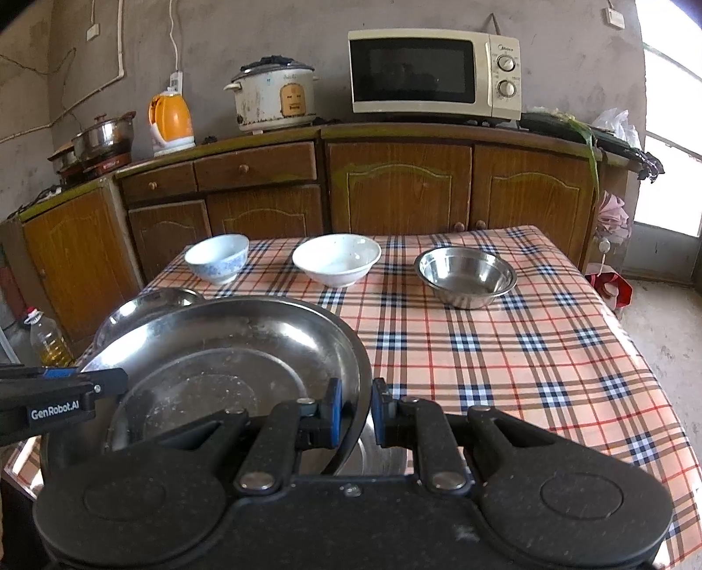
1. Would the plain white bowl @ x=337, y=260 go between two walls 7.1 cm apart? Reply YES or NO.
NO
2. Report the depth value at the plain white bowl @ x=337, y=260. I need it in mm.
620 mm
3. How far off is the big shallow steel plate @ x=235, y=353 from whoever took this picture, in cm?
20.8 cm
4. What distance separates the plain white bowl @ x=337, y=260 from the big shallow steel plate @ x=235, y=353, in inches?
17.0 in
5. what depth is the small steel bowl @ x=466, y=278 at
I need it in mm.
555 mm
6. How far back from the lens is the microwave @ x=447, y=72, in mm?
675 mm
